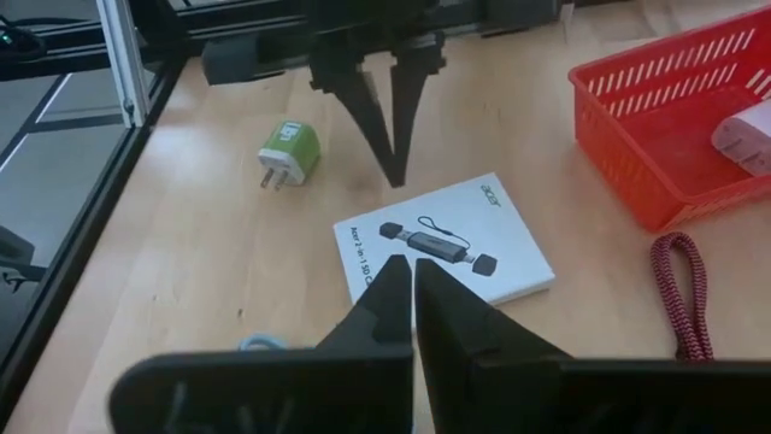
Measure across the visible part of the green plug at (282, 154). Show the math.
Physical size ≈ 3.9 cm
Edge pixels: (265, 144), (310, 171)
Size in pixels = √((310 - 265)² + (171 - 144)²) = 52 px
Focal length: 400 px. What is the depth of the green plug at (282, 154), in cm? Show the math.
Depth = focal length × physical size / size in pixels = 400 × 3.9 / 52 = 30.0 cm
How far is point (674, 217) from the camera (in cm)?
21.5
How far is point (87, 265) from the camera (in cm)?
30.8
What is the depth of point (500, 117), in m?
0.316
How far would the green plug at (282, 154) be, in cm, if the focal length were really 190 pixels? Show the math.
Depth = focal length × physical size / size in pixels = 190 × 3.9 / 52 = 14.2 cm
